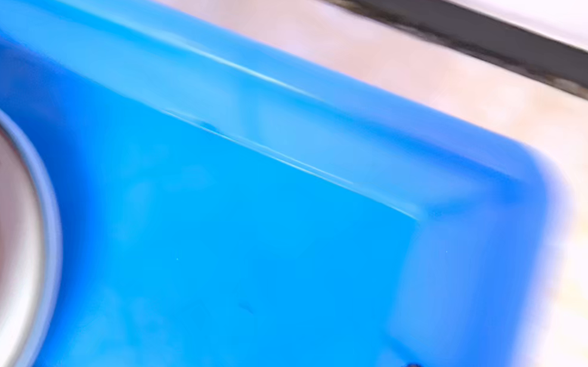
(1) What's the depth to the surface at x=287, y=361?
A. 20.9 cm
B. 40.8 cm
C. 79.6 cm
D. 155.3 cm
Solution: A.
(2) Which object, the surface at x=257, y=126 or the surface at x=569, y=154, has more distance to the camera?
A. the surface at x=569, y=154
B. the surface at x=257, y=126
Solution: A.
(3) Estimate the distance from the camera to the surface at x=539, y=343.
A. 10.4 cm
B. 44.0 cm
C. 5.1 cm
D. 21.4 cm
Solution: D.
